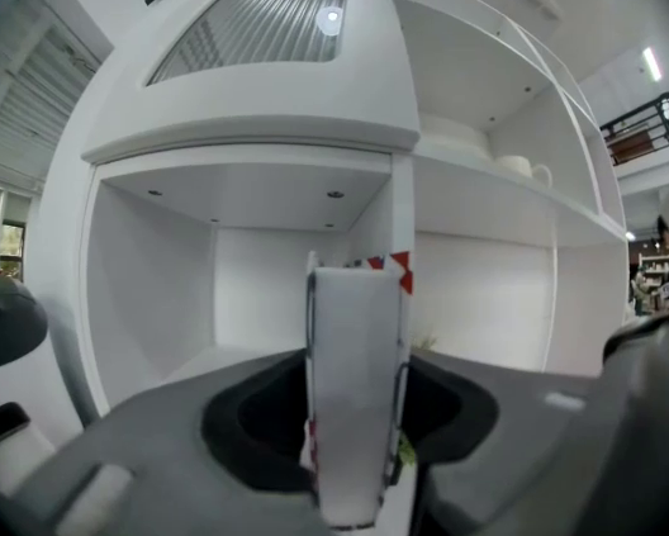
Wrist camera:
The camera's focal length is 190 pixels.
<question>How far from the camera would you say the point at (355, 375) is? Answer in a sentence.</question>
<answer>The distance from the camera to the point at (355, 375) is 7.2 cm.</answer>
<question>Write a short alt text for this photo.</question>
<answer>Gripper holding a box by white shelves</answer>
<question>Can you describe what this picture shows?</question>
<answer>A gripper holds a white box-like item in front of a white shelving unit, with a white mug on a shelf to the right.</answer>
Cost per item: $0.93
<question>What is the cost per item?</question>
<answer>$0.93</answer>
